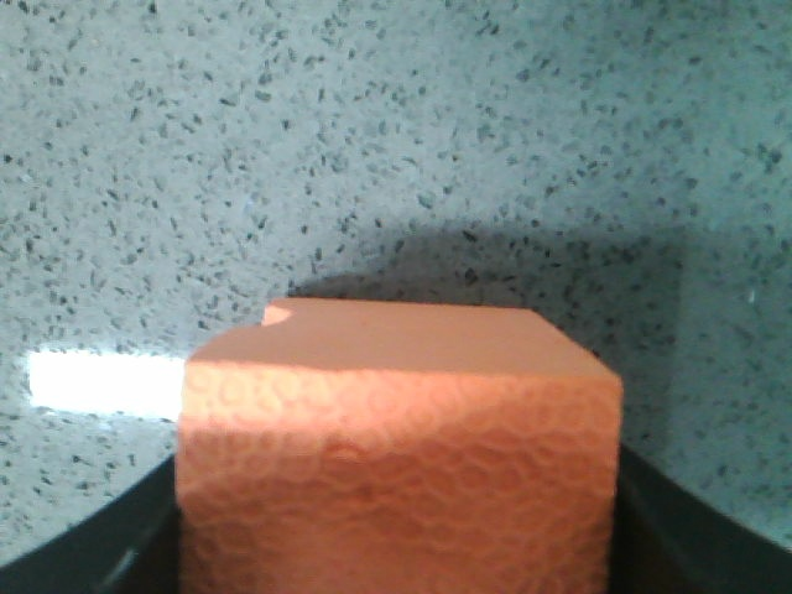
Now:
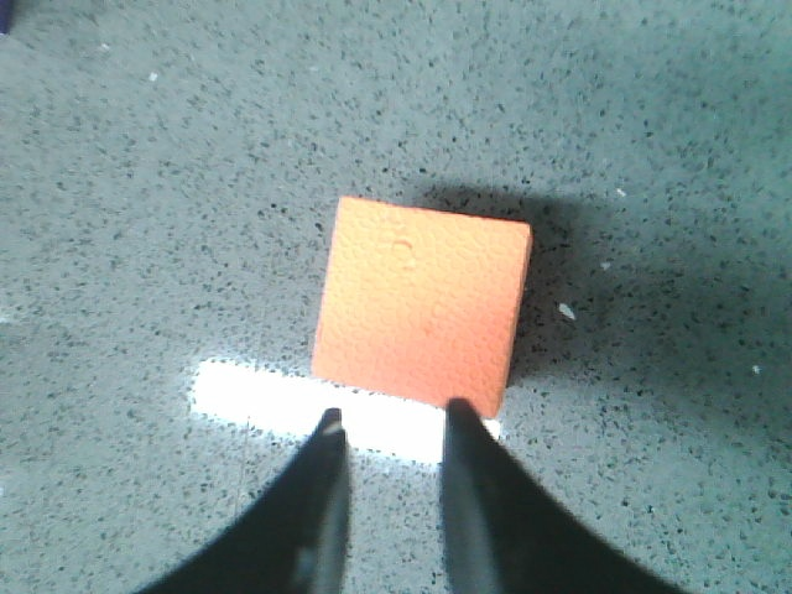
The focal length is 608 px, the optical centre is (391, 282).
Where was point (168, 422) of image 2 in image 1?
out of view
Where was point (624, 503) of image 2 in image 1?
out of view
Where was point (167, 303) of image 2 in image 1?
out of view
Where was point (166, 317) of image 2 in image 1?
out of view
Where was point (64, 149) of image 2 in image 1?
out of view
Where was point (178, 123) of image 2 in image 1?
out of view
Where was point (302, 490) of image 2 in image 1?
on the gripper
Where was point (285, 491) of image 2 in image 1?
on the gripper
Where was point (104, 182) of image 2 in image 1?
out of view
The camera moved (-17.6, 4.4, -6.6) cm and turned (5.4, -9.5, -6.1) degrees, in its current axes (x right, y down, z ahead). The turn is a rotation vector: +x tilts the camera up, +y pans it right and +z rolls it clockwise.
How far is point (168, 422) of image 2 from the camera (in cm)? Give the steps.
Match in image 1: out of view, so can't triangulate
Depth ≈ 27.1 cm
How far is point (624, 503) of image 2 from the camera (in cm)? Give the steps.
Match in image 1: out of view, so can't triangulate
Depth ≈ 23.1 cm
